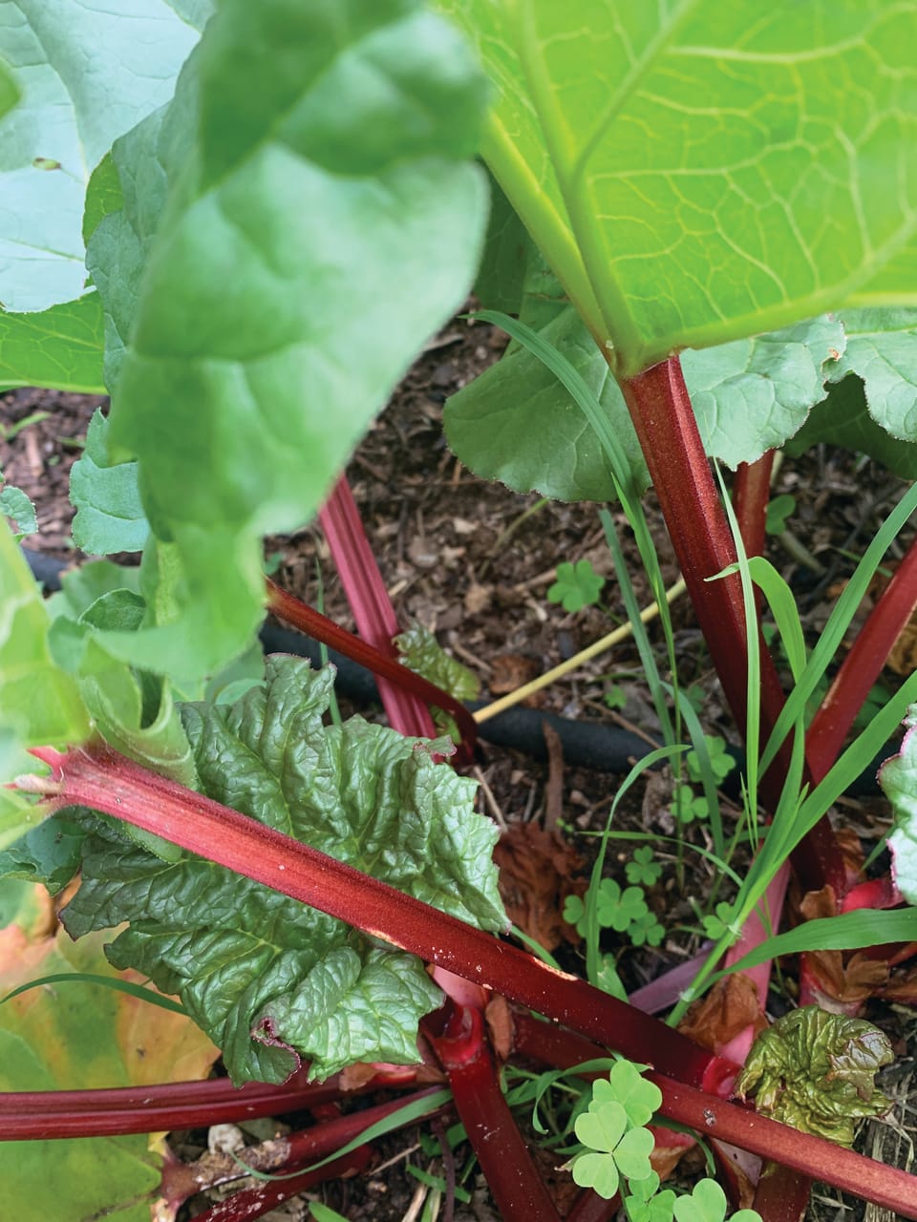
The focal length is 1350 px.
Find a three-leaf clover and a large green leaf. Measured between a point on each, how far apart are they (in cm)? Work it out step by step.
Three-leaf clover: at (610, 1148), depth ≈ 43.7 cm
Large green leaf: at (266, 932), depth ≈ 47.0 cm
Difference in the image plane ≈ 13.2 cm
Depth difference = 47.0 - 43.7 = 3.3 cm
Straight-line distance = √(difference in the image plane² + depth difference²) = √(13.2² + 3.3²) = 13.6 cm
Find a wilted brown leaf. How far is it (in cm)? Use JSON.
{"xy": [538, 881], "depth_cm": 58.5}
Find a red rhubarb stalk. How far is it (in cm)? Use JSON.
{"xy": [356, 901], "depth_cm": 41.3}
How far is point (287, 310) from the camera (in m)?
0.29
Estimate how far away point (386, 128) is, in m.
0.28
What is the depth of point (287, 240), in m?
0.29
